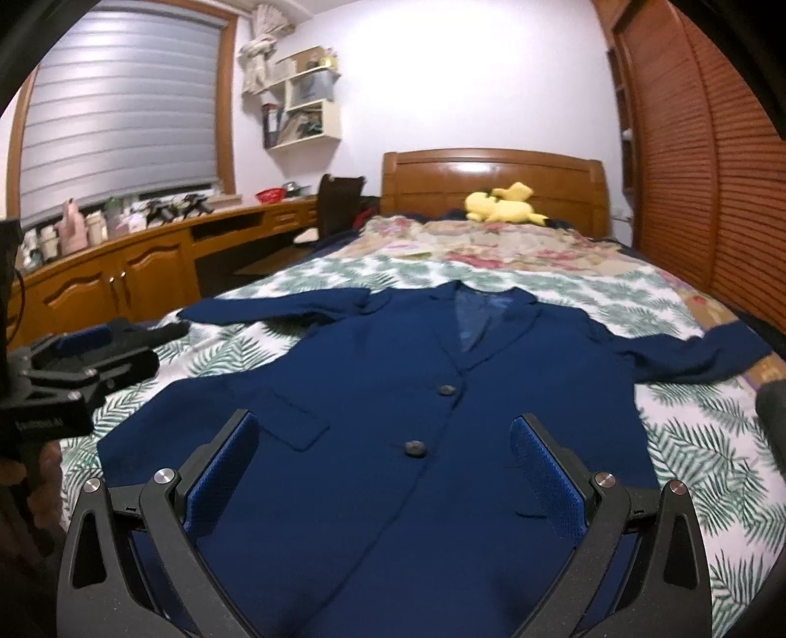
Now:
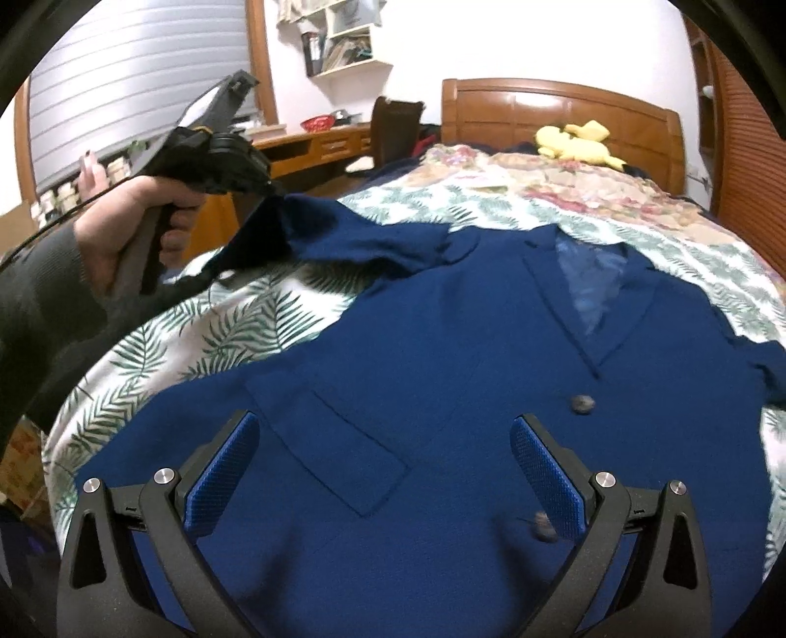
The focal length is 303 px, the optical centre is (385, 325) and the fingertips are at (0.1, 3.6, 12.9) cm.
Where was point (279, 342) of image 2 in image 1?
[245, 368]
